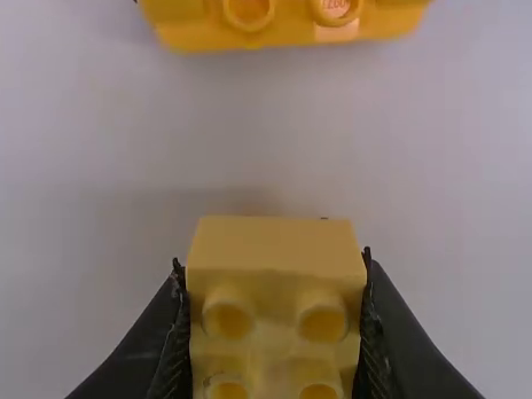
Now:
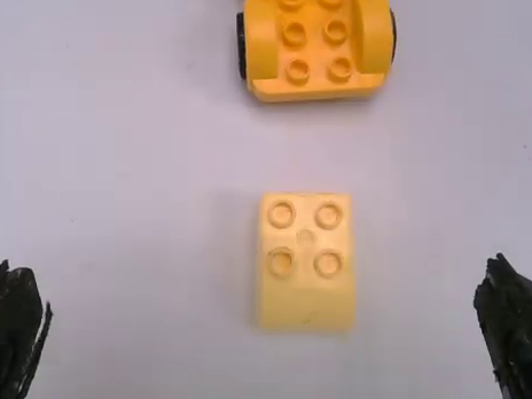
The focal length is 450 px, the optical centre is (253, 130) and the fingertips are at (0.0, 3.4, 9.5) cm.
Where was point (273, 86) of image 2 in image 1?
[194, 38]
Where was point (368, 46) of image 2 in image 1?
out of view
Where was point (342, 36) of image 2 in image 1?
out of view
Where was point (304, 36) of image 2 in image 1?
out of view
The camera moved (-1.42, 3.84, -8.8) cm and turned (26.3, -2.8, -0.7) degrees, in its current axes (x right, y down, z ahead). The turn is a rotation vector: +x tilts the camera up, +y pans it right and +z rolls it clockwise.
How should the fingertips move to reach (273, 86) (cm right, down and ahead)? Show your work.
Match in image 1: (194, 38)
Lens distortion: small
With the camera's turn undone = (194, 38) rotated by (-26.3, 2.8, 0.7) degrees = (216, 248)
Parallax in y = 248 - 86 = 162 px
Pixels from centre = 248 - 130 = 118 px
Depth = (focal length * move down - pixels from centre * move ahead) / parallax = (450 * 3.84 - 118 * (-8.8)) / 162 = (1728 - (-1038.4)) / 162 = 2766.4 / 162 = 17.1 cm
Right of the camera = (x - centre x) * depth / focal length = (273 - 253) * 17.1 / 450 = 0.8 cm
Down from the camera = (y - centre y) * depth / focal length = (86 - 130) * 17.1 / 450 = -1.7 cm
From the fingertips = (right, down, depth) - fingertips = (0.8, -1.7, 17.1) - (0.0, 3.4, 9.5) = (0.8, -5.1, 7.6) cm
Would the fingertips close on that exact spot? no
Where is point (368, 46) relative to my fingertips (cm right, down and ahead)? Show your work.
Match in image 1: out of view, so can't triangulate
Depth ~ 16.7 cm
Right of the camera = (x - centre x) * depth / focal length = (368 - 253) * 16.7 / 450 = 4.3 cm
Down from the camera = (y - centre y) * depth / focal length = (46 - 130) * 16.7 / 450 = -3.1 cm
From the fingertips = (right, down, depth) - fingertips = (4.3, -3.1, 16.7) - (0.0, 3.4, 9.5) = (4.3, -6.5, 7.2) cm
Would the fingertips close on that exact spot? no
